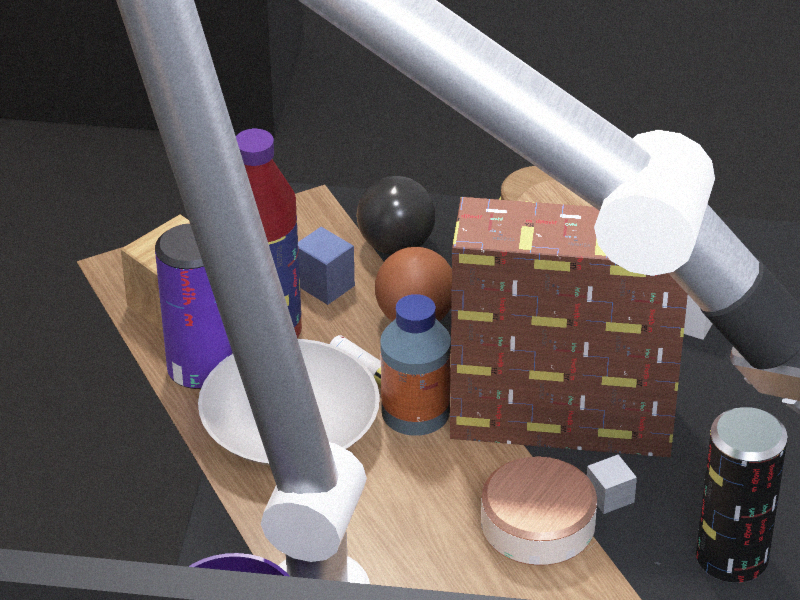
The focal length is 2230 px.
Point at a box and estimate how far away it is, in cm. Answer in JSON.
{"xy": [558, 334], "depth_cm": 164.7}
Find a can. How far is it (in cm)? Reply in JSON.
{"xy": [740, 494], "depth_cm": 155.6}
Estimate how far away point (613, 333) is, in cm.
163.9
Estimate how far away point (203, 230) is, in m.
1.36
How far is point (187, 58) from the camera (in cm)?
128.2
